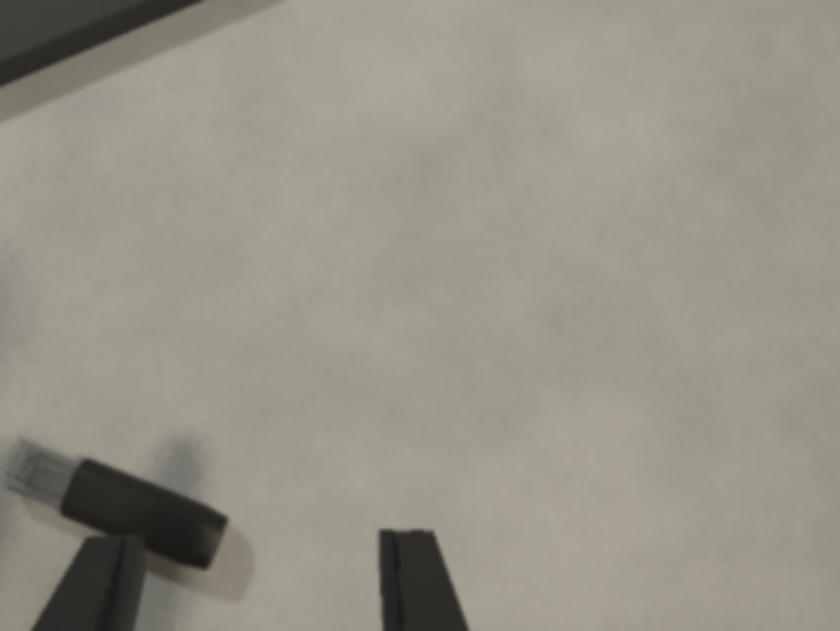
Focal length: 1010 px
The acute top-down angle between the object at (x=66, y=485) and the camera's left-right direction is 21°.
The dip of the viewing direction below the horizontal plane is 79°.
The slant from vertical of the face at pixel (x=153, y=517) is 89°.
